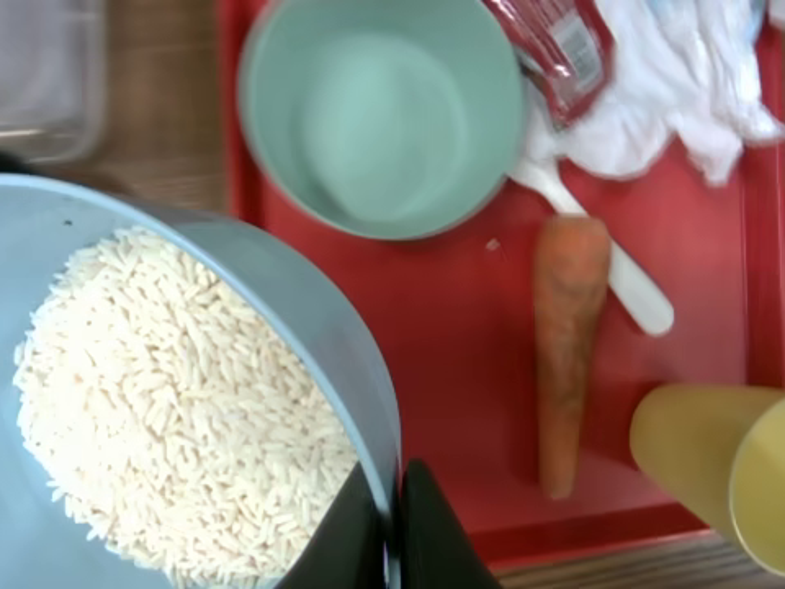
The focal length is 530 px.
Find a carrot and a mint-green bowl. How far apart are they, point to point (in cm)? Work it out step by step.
Carrot: pixel (571, 259), depth ~ 25.1 cm
Mint-green bowl: pixel (383, 87), depth ~ 26.6 cm
Gap across the image ~ 12.5 cm
Depth gap = 26.6 - 25.1 = 1.5 cm
Distance = sqrt(gap across the image**2 + depth gap**2) = sqrt(12.5**2 + 1.5**2) = 12.6 cm
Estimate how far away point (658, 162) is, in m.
0.297
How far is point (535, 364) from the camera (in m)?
0.285
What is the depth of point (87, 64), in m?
0.244
